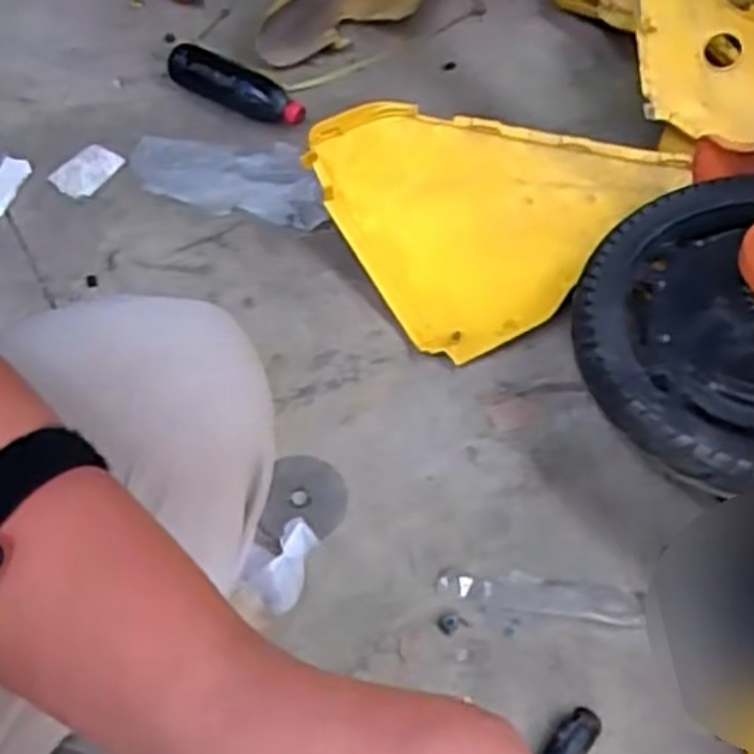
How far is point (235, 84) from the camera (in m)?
1.238
